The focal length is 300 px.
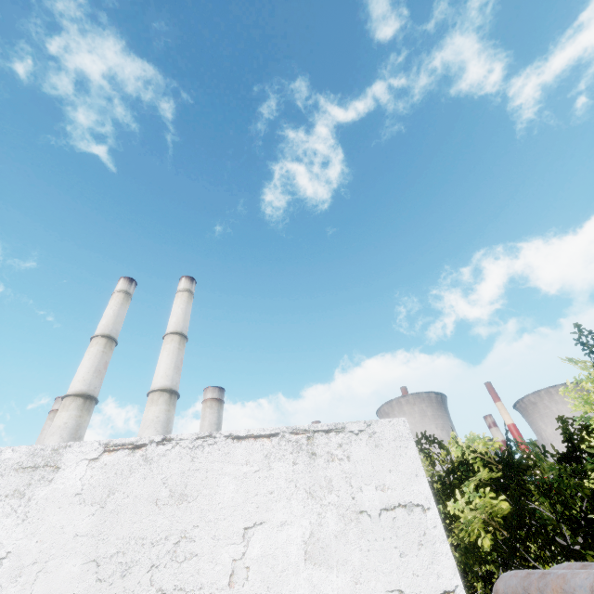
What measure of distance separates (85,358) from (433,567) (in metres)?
31.7

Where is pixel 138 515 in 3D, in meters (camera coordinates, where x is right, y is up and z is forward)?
(-2.73, -3.77, 5.12)

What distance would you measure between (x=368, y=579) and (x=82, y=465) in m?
5.42

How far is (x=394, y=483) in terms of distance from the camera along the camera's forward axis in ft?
18.8

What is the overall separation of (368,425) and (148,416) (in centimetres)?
2381

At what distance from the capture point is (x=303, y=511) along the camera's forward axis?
209 inches

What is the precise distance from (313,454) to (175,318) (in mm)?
28795

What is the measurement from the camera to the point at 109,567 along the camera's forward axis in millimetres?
4660

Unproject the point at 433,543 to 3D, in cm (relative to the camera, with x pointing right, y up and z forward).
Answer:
(237, -427, 514)

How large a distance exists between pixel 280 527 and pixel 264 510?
0.38 m

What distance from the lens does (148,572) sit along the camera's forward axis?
466 cm

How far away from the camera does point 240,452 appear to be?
19.3 ft

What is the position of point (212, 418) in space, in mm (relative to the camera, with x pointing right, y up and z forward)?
(-20302, -28955, 71000)

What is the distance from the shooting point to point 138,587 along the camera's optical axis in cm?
453

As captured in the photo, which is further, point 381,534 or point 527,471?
point 527,471

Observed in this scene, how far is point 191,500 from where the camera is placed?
531cm

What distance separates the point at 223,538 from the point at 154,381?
81.9 ft

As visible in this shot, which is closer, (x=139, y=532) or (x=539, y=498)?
(x=139, y=532)

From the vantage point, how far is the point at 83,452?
5.70 m

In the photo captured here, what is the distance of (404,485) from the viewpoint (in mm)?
5703

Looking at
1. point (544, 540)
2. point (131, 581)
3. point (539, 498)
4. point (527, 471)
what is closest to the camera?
point (131, 581)

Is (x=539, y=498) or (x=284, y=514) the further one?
(x=539, y=498)

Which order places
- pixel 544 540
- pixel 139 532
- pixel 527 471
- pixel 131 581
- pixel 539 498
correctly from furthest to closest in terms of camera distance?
pixel 539 498 → pixel 527 471 → pixel 544 540 → pixel 139 532 → pixel 131 581
